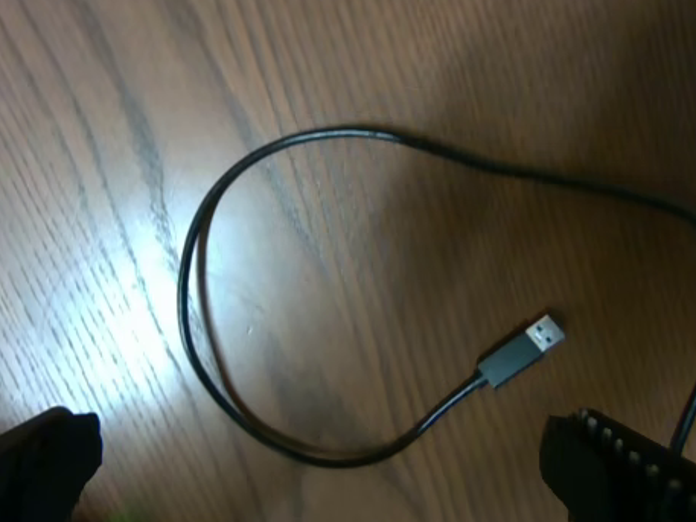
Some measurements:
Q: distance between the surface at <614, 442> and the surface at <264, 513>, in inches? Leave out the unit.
8.8
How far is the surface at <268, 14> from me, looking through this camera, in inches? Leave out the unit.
8.3
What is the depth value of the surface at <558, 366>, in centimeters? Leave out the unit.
24.0
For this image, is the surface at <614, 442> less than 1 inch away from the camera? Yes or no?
No
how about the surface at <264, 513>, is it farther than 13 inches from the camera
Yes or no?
No
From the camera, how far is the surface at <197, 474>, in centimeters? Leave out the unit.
25.5
